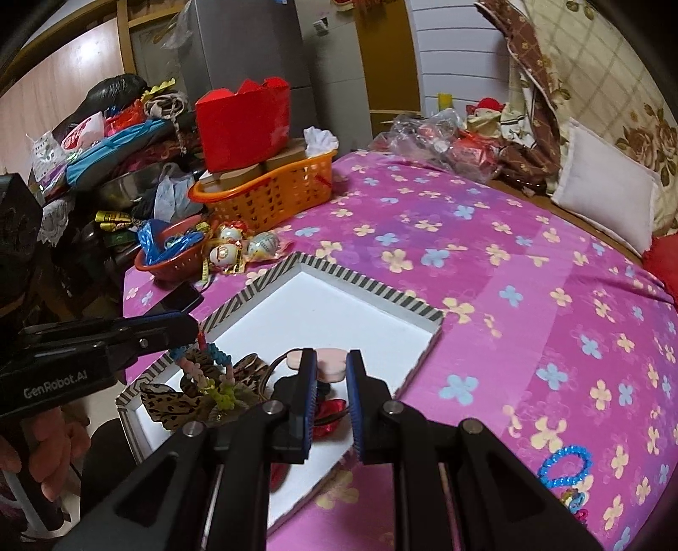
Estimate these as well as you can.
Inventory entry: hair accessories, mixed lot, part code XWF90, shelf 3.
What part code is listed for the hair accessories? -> XWF90
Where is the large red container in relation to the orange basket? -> The red container is on top of the things in the orange basket.
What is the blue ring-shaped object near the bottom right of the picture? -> A blue beaded bracelet
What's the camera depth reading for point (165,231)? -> Approx. 48.2 cm
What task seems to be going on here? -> Someone seems to be using a gripper to sort hair ties and bracelets with a shallow box.
